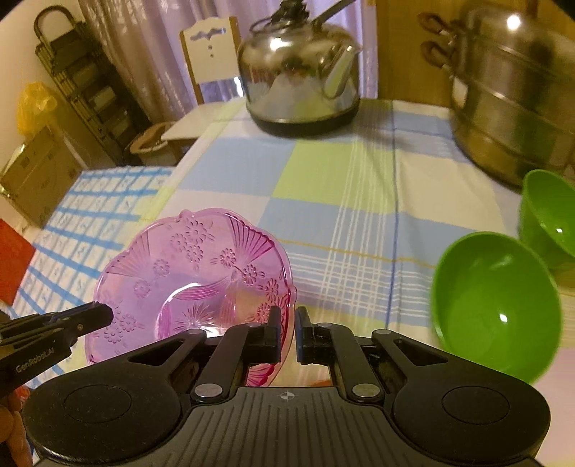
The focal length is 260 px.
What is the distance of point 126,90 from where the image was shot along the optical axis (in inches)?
62.52

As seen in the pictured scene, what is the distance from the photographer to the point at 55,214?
102.2 centimetres

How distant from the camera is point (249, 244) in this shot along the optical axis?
0.189 m

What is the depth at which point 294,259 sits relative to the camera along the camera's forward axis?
32.0 centimetres

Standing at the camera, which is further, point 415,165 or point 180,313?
point 415,165

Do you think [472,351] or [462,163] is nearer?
[472,351]

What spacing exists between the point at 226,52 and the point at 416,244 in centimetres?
143.1

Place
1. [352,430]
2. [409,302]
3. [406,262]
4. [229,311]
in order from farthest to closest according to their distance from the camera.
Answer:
[406,262] > [409,302] > [229,311] > [352,430]

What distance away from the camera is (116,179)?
1.031m

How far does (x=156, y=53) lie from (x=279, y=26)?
1.536 m

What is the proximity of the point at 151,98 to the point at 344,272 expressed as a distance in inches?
82.20

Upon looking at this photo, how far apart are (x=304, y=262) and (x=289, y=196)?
0.367 ft

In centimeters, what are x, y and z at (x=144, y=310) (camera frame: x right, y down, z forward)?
(-11.6, 5.0, 19.6)

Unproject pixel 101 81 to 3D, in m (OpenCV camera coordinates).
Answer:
(-1.417, -1.297, 1.397)

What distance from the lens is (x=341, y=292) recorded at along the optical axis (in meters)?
0.287

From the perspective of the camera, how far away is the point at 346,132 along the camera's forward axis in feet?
1.478

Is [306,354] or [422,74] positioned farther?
[422,74]

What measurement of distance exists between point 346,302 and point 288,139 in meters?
0.319

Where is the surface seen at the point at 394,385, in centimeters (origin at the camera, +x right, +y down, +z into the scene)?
(3.0, 3.8, 6.4)

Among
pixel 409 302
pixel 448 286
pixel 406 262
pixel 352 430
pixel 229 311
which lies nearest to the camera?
pixel 352 430

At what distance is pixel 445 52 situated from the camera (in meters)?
0.307

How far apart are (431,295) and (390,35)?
0.515m

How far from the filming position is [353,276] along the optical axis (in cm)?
29.5
